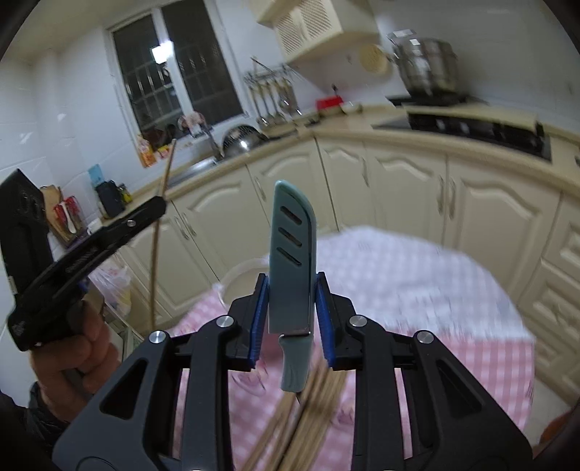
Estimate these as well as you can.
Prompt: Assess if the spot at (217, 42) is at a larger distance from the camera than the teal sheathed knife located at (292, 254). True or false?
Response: true

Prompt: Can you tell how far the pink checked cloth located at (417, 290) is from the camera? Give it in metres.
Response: approx. 0.278 metres

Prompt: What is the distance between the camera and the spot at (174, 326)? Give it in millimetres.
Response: approx. 1248 millimetres

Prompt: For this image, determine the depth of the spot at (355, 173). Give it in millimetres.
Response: approx. 1059 millimetres

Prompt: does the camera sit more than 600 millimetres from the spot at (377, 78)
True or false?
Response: true

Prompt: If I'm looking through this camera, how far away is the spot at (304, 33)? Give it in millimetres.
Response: approx. 1077 millimetres

